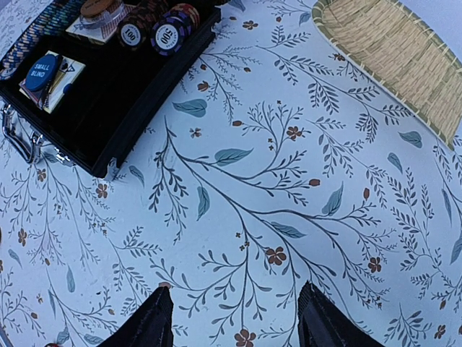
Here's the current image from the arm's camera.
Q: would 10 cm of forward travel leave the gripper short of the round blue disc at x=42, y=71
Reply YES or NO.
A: YES
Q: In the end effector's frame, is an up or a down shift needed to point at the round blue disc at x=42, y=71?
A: up
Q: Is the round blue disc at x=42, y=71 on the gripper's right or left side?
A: left
